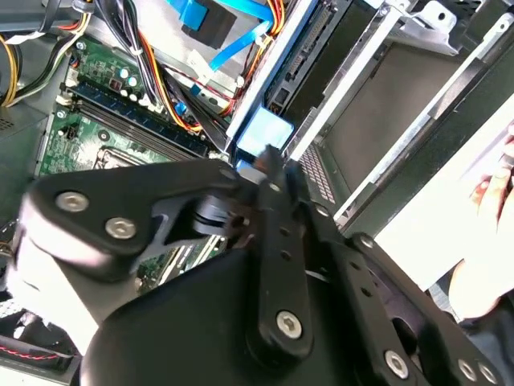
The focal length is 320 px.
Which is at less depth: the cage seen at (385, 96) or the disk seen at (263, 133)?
disk
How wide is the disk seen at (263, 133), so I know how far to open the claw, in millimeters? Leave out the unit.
23
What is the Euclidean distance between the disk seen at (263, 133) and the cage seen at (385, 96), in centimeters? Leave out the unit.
12.6
